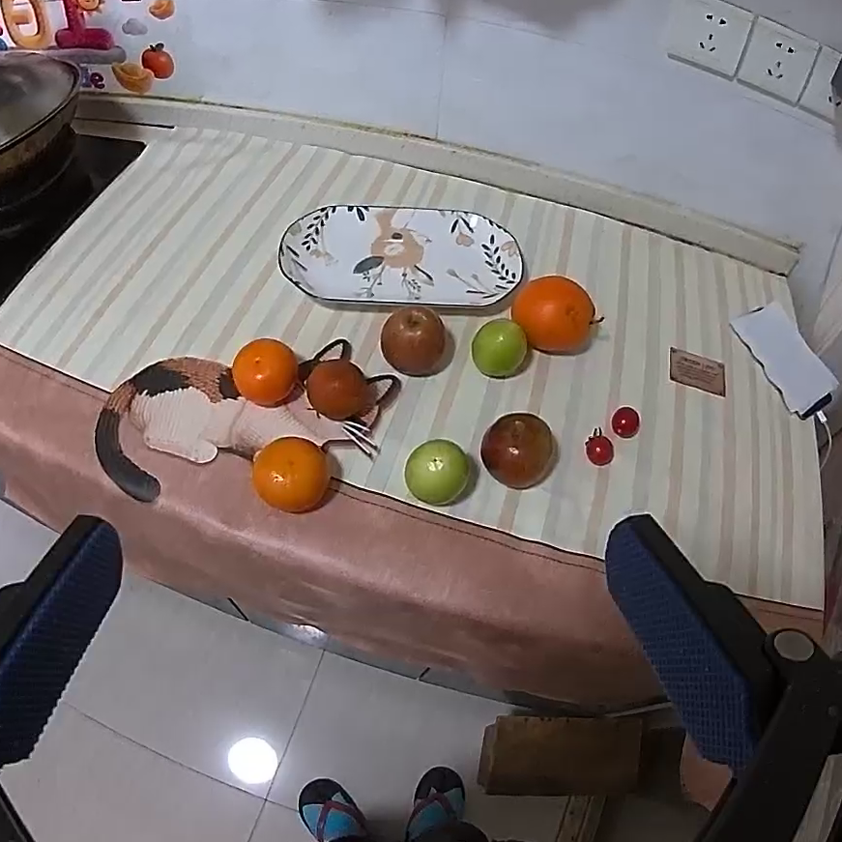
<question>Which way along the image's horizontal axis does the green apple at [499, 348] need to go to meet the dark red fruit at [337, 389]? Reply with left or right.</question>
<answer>left</answer>
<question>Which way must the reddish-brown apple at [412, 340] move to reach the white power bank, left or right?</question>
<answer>right</answer>
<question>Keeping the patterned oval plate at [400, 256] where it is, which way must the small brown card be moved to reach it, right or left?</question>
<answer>left</answer>
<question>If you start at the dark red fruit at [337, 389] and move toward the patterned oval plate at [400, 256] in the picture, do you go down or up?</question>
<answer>up</answer>
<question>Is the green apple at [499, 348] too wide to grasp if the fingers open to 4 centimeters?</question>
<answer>Yes.</answer>
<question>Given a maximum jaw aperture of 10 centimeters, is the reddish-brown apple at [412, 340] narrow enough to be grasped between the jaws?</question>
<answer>Yes.</answer>
